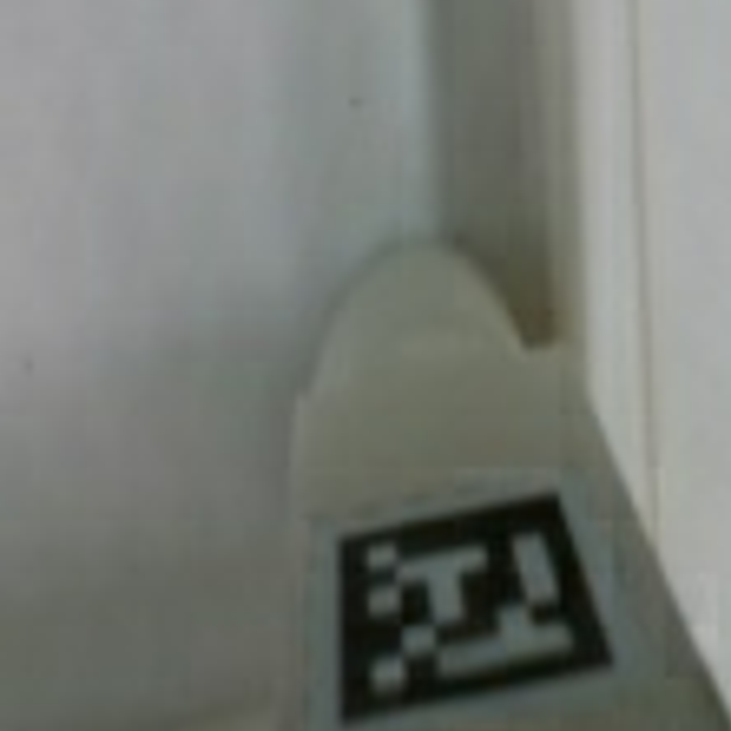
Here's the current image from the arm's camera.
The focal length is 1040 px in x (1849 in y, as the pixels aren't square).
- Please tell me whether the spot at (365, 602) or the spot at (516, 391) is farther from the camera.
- the spot at (516, 391)
